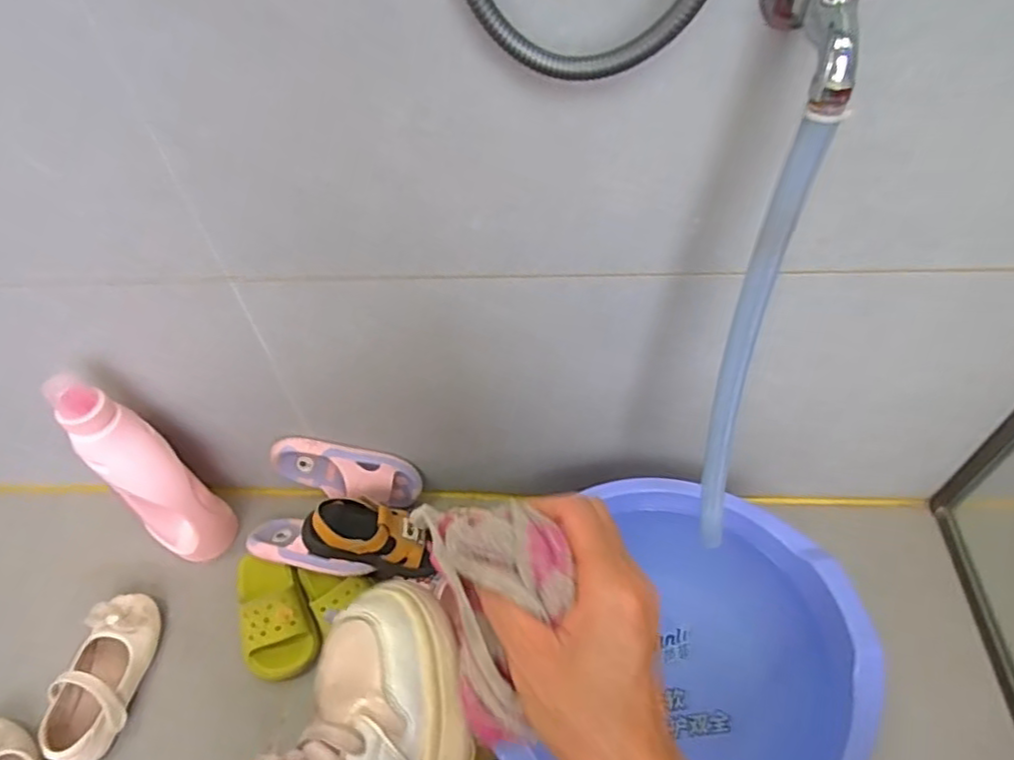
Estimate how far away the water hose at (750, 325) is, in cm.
45.9
